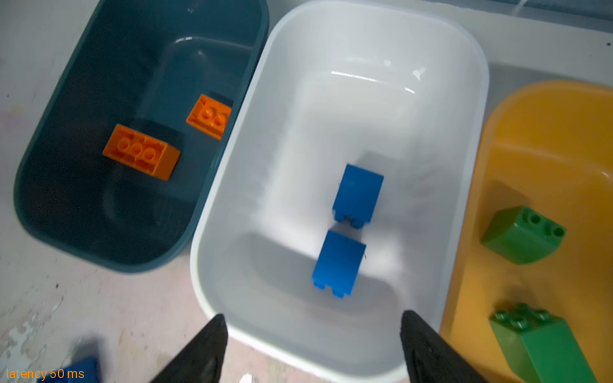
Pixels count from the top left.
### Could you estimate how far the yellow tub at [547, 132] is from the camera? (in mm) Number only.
173

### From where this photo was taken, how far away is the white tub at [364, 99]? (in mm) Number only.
222

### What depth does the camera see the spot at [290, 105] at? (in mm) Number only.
217

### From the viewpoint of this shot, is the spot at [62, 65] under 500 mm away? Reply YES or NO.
YES

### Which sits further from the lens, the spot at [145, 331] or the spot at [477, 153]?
spot at [145, 331]

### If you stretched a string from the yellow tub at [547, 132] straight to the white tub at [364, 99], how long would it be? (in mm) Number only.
149

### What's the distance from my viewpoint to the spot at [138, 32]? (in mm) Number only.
225

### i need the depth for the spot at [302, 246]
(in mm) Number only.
205

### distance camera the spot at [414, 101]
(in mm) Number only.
216

